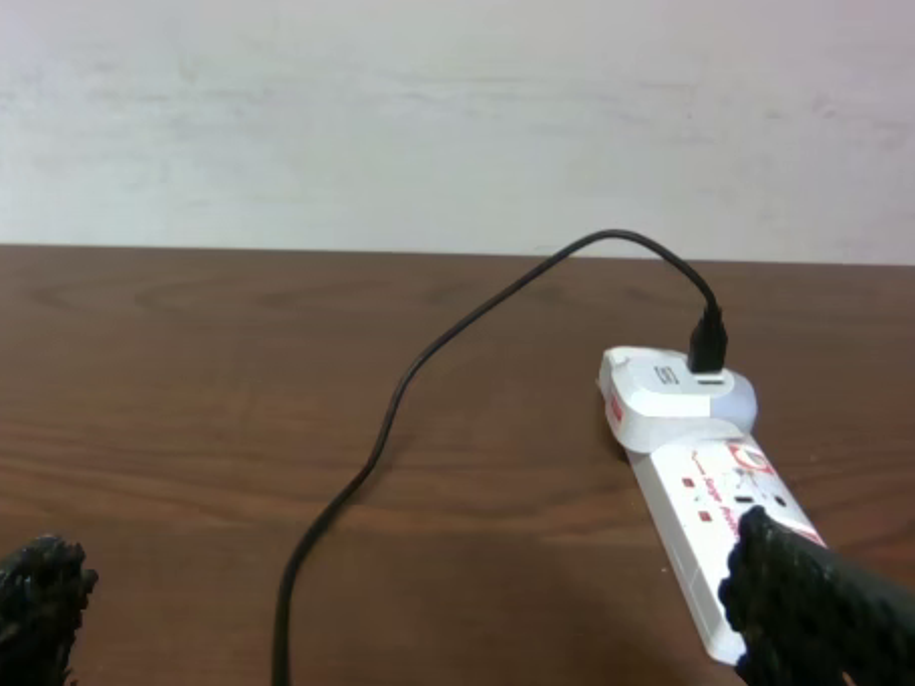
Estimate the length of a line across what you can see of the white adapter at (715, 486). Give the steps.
Real span ≈ 6.6 cm
Opposite edges: (652, 514), (769, 464)
Span in the image = √((769 - 652)² + (514 - 464)²) = 127 px
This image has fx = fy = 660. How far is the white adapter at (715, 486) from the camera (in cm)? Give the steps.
Depth = focal length · real span / span in the image = 660 · 6.6 / 127 = 34.3 cm
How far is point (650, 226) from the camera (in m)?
0.60
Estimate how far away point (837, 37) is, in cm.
51.0
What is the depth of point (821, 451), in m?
0.37
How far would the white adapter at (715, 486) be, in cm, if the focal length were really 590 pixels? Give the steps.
Depth = focal length · real span / span in the image = 590 · 6.6 / 127 = 30.7 cm
